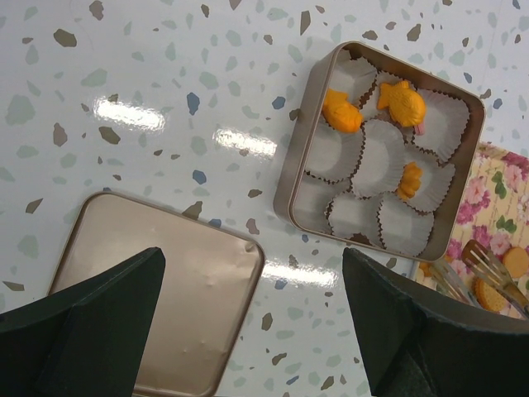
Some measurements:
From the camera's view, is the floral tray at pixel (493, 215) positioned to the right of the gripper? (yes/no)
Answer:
Yes
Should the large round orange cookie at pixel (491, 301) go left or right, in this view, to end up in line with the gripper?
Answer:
Left
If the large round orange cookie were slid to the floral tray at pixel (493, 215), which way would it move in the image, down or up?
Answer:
Up
